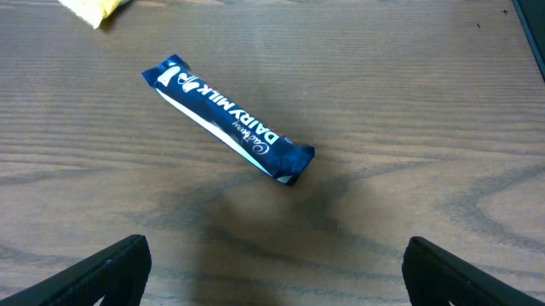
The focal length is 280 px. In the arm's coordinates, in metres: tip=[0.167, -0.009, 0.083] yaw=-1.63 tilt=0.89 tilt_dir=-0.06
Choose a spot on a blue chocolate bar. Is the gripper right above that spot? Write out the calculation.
Blue chocolate bar: at (283, 158)
Going straight down, the gripper lands at: (272, 265)
Error right in the picture ≈ 0.007 m
Error up in the picture ≈ 0.068 m
Picture right, in the arm's axes = (cos(yaw), sin(yaw)) = (cos(-1.63), sin(-1.63)) = (-0.059, -0.998)
Picture up, in the arm's axes = (-sin(yaw), cos(yaw)) = (0.998, -0.059)
Move = error right × picture right + error up × picture up = 0.007 × (-0.059, -0.998) + 0.068 × (0.998, -0.059) = (0.067, -0.011) m
Target = tip + move = (0.167, -0.009) + (0.067, -0.011) = (0.234, -0.020) m
Length of the move = √(0.067² + (-0.011)²) = 0.068 m
Lined up (within 0.02 m)? 0.068 ≥ 0.02, so no
